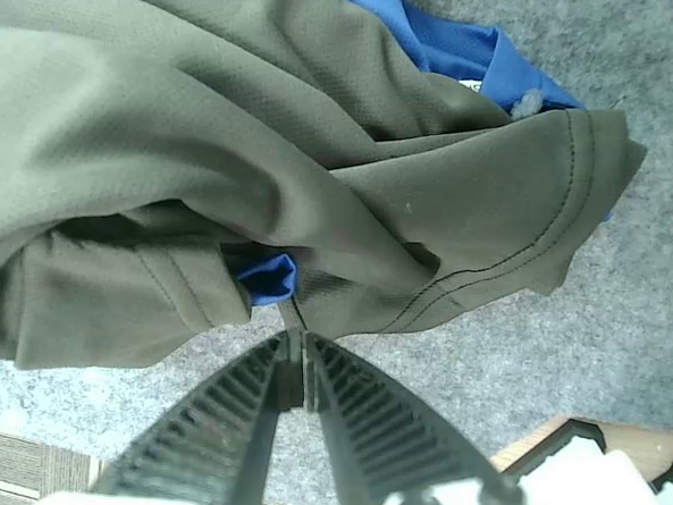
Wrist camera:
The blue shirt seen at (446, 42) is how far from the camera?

7.7 inches.

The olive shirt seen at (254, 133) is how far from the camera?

5.0 inches.

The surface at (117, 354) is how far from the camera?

6.1 inches.

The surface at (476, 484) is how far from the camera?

3.1 inches.

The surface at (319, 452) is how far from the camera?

10.1 inches.

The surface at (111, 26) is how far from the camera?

5.0 inches.

